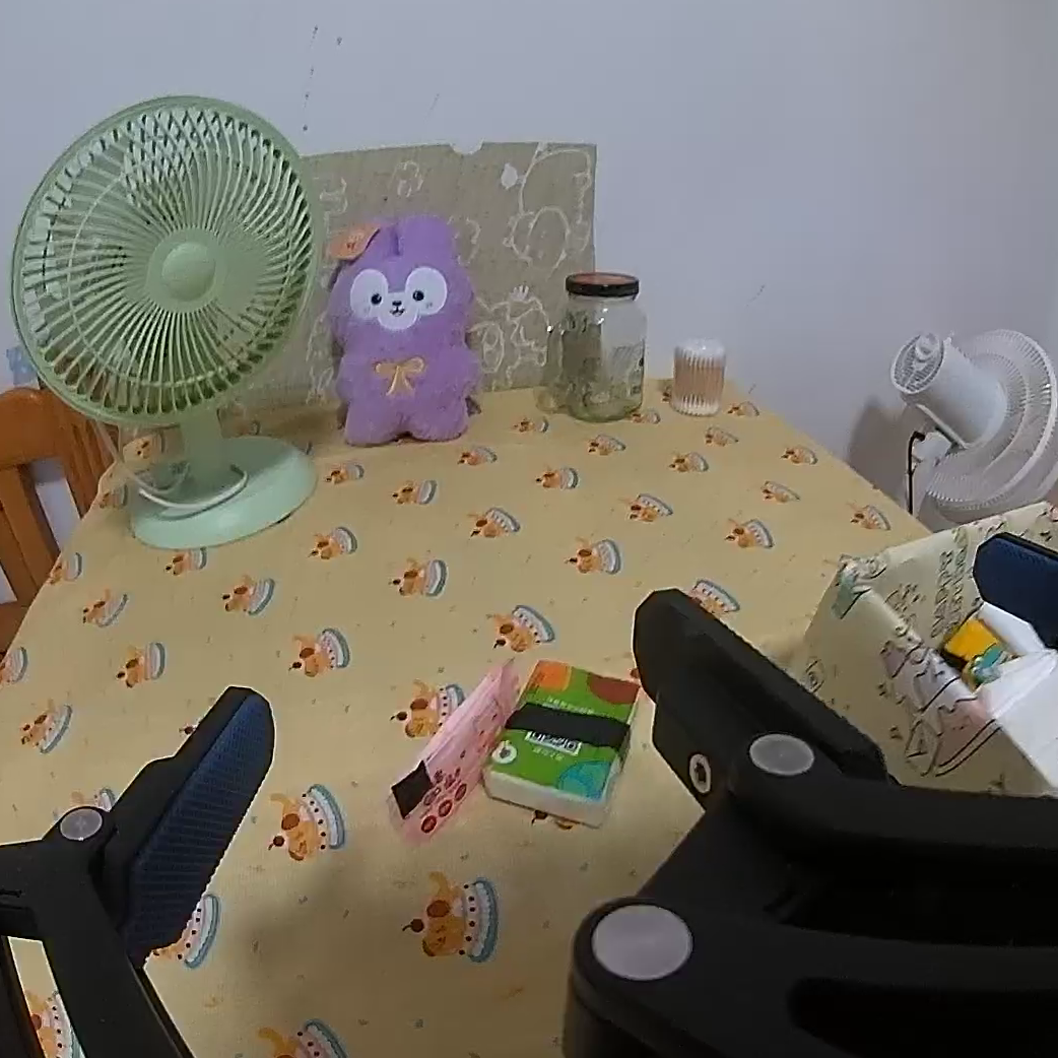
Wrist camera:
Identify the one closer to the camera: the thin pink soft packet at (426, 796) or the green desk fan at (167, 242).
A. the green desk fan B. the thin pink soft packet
B
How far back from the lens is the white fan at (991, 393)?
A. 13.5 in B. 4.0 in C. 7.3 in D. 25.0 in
D
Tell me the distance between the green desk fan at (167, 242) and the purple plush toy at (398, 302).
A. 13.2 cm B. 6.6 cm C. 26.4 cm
C
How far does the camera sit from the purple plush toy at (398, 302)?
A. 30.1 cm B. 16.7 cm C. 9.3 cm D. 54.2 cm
D
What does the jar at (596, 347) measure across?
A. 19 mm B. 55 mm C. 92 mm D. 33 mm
C
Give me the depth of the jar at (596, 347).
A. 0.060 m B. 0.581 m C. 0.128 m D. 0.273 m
B
